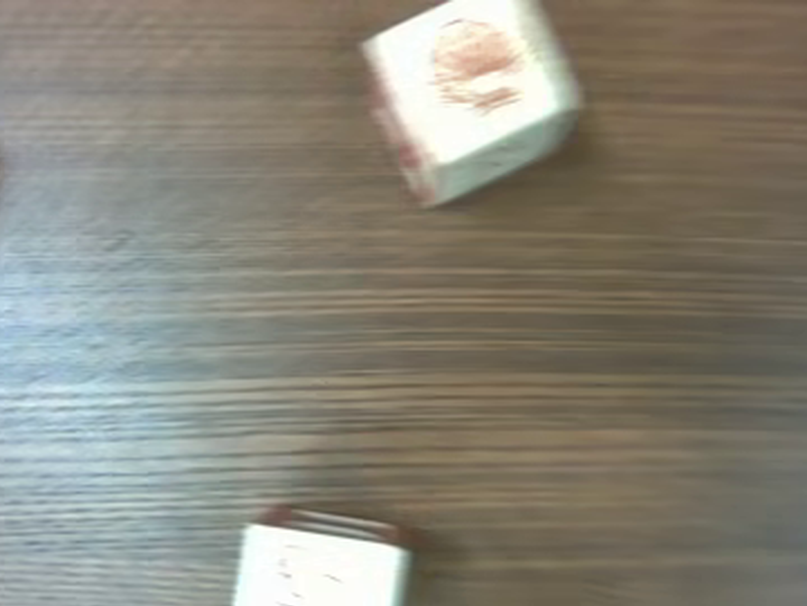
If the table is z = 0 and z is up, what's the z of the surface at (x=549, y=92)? approx. 3.0cm
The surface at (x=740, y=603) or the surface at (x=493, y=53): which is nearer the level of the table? the surface at (x=740, y=603)
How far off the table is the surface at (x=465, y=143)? approx. 2.9cm
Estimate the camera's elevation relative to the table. approx. 17.3cm
